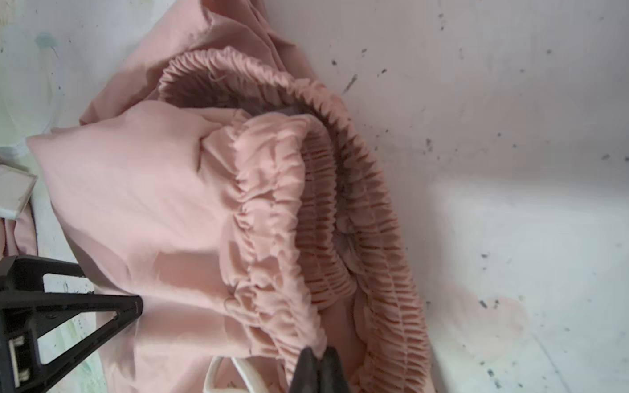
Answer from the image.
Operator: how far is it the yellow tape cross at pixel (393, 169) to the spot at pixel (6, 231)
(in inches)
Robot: This image doesn't seem to have a yellow tape cross in it.
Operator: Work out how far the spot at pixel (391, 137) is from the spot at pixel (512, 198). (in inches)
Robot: About 2.3 inches apart.
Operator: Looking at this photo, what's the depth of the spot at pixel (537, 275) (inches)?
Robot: Looks like 4.9 inches.
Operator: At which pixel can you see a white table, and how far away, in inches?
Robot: (569, 118), 4.4 inches
